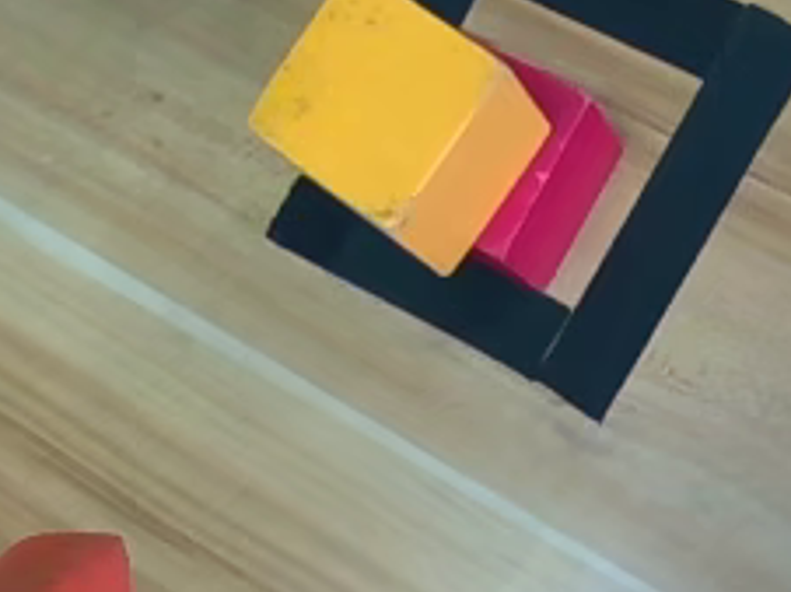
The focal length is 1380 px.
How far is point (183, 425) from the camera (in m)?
0.36
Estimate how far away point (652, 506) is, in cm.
32.6
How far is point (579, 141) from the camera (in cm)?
30.1
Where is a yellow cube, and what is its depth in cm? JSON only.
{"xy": [397, 117], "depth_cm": 26.1}
